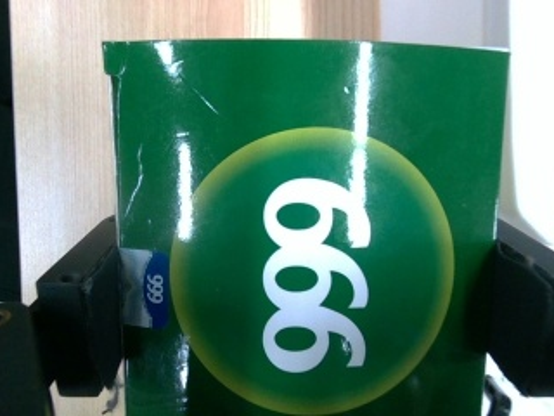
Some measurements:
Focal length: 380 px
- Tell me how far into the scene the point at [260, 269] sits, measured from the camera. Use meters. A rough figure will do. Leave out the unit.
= 0.07
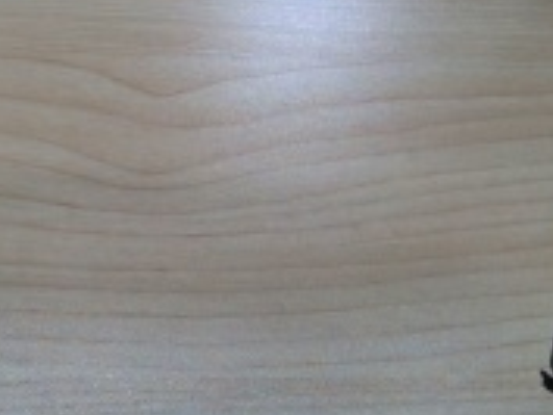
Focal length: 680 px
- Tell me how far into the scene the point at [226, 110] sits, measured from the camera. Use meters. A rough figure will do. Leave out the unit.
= 0.16
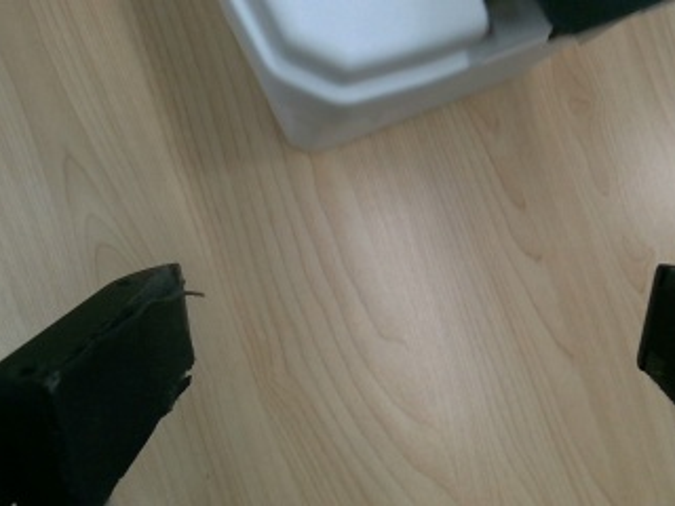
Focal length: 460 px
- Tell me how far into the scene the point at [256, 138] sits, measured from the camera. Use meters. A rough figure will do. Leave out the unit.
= 0.25
